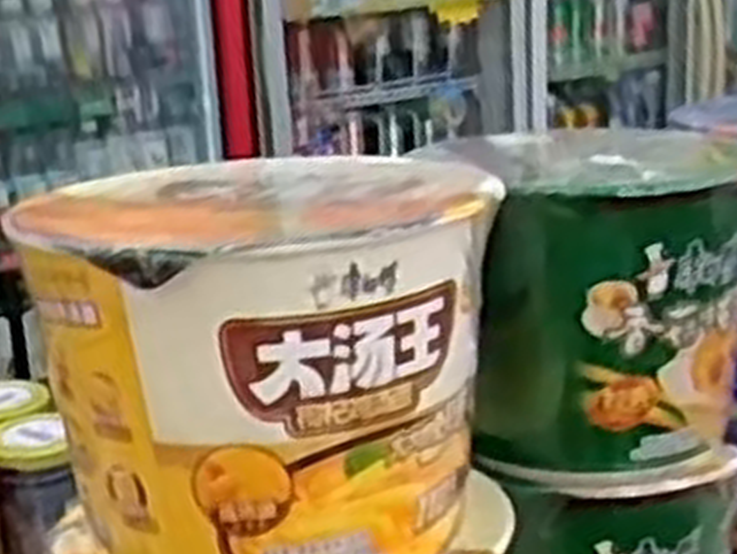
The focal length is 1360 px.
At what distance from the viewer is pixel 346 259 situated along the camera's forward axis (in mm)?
351

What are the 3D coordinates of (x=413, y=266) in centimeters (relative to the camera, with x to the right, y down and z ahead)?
(1.2, -0.3, 36.4)

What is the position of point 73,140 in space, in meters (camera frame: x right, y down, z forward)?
(-0.558, -0.258, 2.591)

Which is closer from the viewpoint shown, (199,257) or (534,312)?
(199,257)

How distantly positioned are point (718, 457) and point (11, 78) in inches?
86.81

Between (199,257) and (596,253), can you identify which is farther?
(596,253)

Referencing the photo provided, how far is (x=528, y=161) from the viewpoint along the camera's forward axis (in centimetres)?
53.2

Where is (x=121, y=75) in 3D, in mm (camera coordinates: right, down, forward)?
(-477, -390, 2645)

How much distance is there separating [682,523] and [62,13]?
225.6 cm

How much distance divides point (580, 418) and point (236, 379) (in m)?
0.161

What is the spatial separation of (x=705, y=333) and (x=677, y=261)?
3.3 centimetres

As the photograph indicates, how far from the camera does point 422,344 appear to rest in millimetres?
373

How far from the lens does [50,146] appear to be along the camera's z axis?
2.573 m

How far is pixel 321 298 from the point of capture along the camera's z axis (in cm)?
35.2

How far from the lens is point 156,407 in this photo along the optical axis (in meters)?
0.364

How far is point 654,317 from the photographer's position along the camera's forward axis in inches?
17.93

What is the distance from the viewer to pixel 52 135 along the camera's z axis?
2.569m

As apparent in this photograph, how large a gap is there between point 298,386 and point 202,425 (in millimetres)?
28

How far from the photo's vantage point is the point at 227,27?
8.644 ft

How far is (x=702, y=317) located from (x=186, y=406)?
0.192 metres
